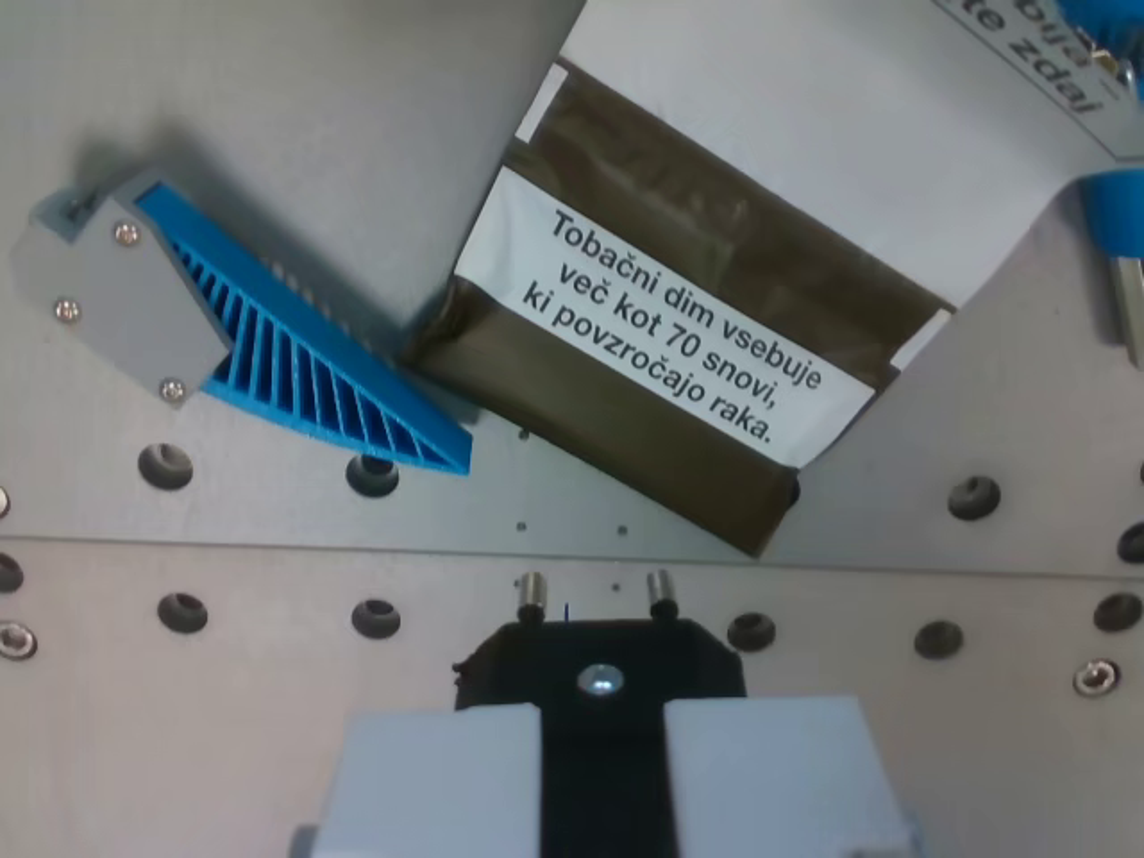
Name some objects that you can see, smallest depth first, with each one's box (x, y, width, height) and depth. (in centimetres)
1. blue ribbed plastic finger: [138, 184, 334, 290]; 33.0 cm
2. brown tobacco pouch: [404, 64, 545, 490]; 33.7 cm

